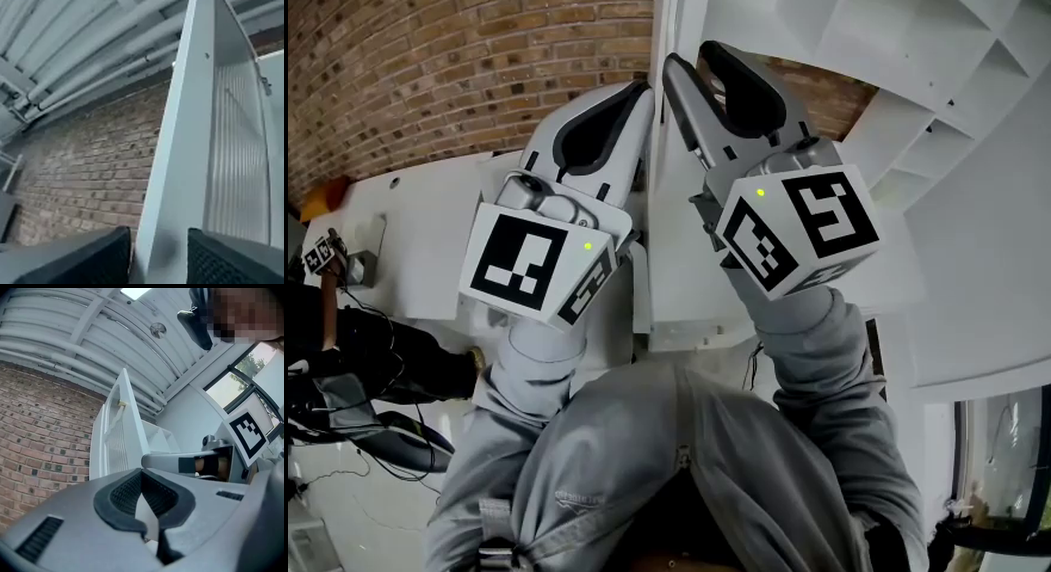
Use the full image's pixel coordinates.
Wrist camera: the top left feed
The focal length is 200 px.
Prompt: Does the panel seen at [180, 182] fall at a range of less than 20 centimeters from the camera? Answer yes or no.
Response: yes

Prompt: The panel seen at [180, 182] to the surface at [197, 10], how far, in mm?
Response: around 187 millimeters

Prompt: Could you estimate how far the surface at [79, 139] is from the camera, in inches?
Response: around 66.4 inches

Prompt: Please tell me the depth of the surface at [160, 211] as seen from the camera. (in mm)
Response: around 114 millimeters

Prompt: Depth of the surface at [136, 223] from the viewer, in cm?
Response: around 88.1 centimeters

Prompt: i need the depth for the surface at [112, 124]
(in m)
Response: around 1.466 meters

